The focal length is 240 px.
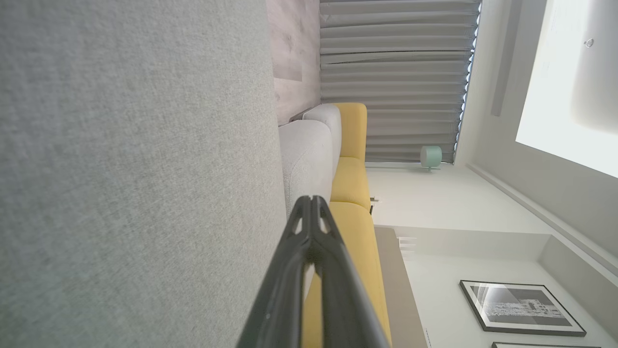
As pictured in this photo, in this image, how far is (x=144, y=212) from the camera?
0.134m

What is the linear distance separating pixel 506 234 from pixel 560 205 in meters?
0.677

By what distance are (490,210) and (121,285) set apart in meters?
2.776

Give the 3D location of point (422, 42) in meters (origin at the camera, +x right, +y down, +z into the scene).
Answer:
(1.508, -1.882, 3.064)

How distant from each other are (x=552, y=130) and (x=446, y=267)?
1709 millimetres

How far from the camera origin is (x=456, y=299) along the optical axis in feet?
5.265

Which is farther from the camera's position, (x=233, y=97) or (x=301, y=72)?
(x=301, y=72)

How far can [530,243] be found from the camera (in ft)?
6.097

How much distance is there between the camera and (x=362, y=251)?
123.4cm

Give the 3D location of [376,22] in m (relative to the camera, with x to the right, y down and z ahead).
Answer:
(0.892, -2.144, 3.069)

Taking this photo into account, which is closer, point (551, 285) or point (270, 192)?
point (270, 192)

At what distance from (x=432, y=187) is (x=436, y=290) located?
1.378 metres

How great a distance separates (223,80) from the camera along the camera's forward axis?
0.699 feet

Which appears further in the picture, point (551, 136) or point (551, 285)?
point (551, 136)

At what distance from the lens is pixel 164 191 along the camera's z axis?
0.483 ft

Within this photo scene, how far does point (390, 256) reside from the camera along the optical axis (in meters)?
1.653

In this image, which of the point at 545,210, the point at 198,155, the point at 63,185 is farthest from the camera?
the point at 545,210

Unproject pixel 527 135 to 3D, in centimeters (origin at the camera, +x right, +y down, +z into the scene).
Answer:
(232.9, -52.7, 242.0)

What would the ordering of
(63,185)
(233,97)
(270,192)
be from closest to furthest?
(63,185) → (233,97) → (270,192)

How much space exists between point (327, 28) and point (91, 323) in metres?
3.799

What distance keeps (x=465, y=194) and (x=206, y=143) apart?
2.957 metres

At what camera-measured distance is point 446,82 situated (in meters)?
3.186

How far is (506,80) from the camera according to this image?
9.097 ft
